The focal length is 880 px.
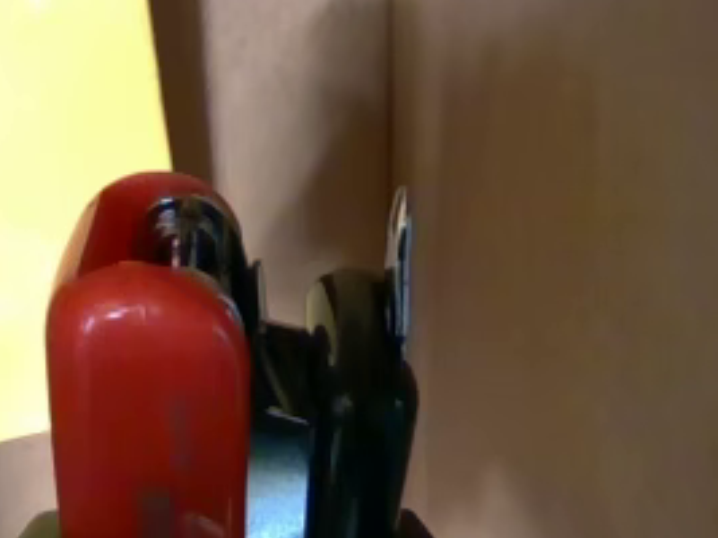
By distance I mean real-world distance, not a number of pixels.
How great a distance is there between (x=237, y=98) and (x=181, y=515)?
7.8 centimetres

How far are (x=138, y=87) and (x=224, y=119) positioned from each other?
22 millimetres

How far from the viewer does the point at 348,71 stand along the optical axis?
13.5 cm

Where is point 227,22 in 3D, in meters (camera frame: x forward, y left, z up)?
(0.124, 0.019, 0.036)

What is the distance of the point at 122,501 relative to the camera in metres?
0.067

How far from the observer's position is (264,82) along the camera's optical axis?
0.131 m

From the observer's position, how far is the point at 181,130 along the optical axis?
0.130 meters

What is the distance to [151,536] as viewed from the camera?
2.69 inches

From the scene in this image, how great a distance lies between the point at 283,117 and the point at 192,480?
0.260ft

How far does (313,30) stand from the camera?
0.425ft

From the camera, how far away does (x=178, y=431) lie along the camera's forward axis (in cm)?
6.5

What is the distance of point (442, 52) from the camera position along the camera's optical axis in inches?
4.84

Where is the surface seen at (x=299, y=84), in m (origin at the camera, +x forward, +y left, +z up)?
(0.133, 0.009, 0.028)

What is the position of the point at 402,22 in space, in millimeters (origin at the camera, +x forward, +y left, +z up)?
(130, -6, 36)

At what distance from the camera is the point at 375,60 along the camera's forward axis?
0.135 meters
